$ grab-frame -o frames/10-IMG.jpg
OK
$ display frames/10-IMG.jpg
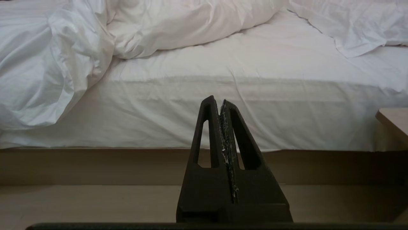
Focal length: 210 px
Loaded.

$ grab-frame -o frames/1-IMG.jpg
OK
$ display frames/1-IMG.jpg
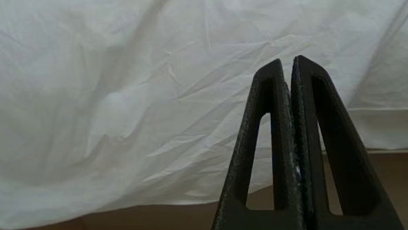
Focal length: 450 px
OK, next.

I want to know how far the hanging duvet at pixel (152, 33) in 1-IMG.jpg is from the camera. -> That's 19.7 inches.
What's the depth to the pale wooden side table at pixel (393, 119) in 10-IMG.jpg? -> About 18.2 inches.
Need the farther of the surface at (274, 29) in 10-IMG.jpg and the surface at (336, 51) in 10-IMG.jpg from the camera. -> Probably the surface at (274, 29) in 10-IMG.jpg.
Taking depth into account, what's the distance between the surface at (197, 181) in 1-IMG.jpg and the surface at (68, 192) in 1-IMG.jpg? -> My estimate is 7.0 inches.
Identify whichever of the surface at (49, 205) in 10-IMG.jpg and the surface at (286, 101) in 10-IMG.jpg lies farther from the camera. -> The surface at (49, 205) in 10-IMG.jpg is further away.
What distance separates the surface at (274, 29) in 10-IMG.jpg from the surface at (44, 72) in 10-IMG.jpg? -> Estimated: 28.7 inches.
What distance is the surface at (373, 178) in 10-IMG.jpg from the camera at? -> Roughly 34.6 inches.
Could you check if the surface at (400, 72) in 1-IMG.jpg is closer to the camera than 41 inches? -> Yep
